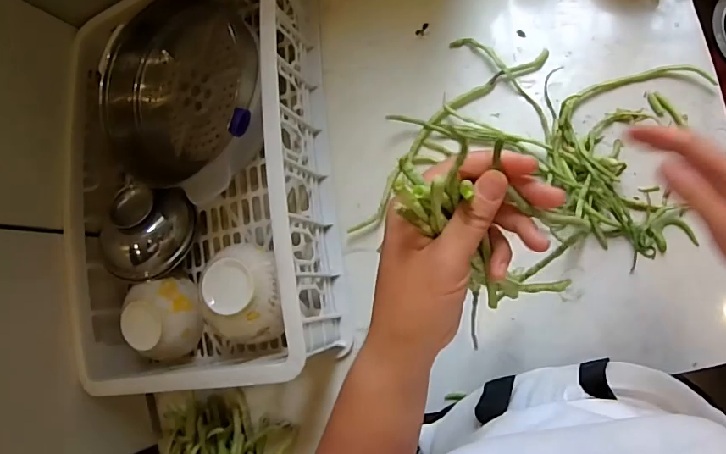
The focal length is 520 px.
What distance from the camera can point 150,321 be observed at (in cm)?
59.3

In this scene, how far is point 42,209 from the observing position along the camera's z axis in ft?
2.086

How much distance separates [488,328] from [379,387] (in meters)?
0.298

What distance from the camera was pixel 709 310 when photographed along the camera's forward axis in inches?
19.28

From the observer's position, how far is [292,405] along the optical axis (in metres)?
0.649

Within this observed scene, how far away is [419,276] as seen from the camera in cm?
28.9

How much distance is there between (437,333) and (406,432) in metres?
0.073

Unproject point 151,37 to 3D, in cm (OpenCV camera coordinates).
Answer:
(-31.0, -26.8, 66.2)

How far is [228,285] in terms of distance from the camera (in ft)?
1.736

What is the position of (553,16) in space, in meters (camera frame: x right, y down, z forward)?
(0.230, -0.276, 0.596)

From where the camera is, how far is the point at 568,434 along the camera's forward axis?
259mm

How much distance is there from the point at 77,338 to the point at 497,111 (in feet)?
2.007

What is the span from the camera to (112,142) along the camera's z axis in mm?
660

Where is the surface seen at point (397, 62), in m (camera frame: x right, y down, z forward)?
(0.038, -0.211, 0.645)

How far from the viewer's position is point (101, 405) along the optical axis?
0.689 metres
